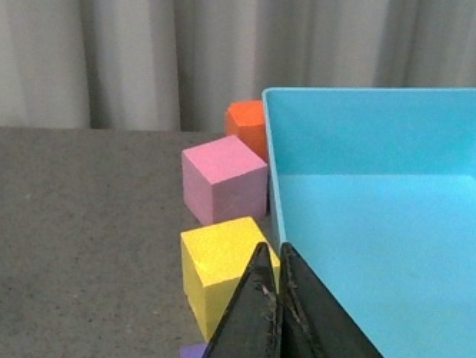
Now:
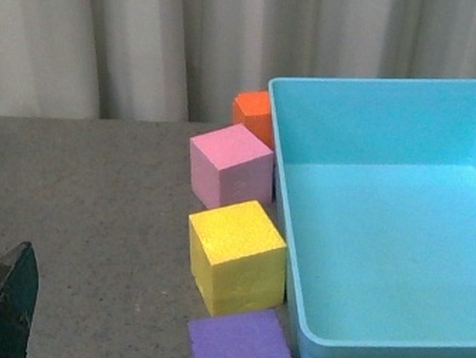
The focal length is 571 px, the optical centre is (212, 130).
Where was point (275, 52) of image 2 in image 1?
[268, 57]
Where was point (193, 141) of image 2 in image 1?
[185, 153]
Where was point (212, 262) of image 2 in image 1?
[204, 283]
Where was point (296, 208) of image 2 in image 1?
[291, 222]
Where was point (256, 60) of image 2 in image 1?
[249, 66]
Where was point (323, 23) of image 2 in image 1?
[318, 30]
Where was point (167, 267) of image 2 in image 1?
[159, 285]
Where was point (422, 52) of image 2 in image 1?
[419, 56]
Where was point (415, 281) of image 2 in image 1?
[414, 298]
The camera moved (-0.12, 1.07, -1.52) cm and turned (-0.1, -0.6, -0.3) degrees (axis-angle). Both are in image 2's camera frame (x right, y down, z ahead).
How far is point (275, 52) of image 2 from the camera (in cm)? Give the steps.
Same point in image 1: (268, 57)
Lens distortion: small
Corrected for the turn = (268, 57) rotated by (0.1, 0.6, 0.3) degrees = (274, 56)
Disparity in y = 56 − 52 = 4 px, too small to triangulate
Depth by eye ≈ 69.1 cm
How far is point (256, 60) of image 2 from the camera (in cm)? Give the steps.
Same point in image 1: (249, 66)
Lens distortion: small
Corrected for the turn = (249, 66) rotated by (0.1, 0.6, 0.3) degrees = (255, 65)
Disparity in y = 65 − 60 = 5 px, too small to triangulate
Depth by eye ≈ 68.4 cm
